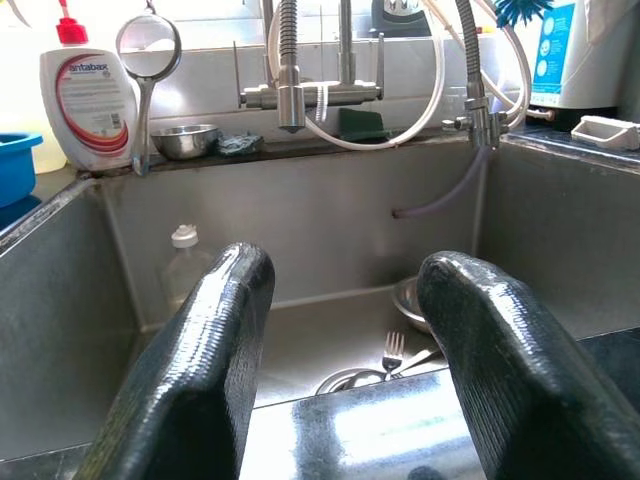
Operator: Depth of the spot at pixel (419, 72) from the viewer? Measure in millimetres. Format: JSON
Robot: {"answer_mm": 574}
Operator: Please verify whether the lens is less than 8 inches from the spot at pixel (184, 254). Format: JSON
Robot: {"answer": false}
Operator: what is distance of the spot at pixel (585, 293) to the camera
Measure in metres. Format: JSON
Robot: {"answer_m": 0.433}
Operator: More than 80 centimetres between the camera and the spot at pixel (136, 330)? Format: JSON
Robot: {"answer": false}
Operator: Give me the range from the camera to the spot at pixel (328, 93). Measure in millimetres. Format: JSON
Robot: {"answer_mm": 510}
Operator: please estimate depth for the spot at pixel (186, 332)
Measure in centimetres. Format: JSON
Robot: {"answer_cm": 6.1}
